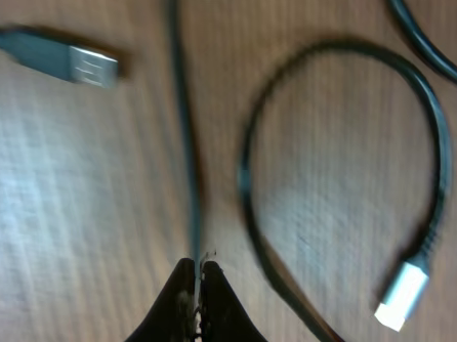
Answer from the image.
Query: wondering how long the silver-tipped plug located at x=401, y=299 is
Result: 33 mm
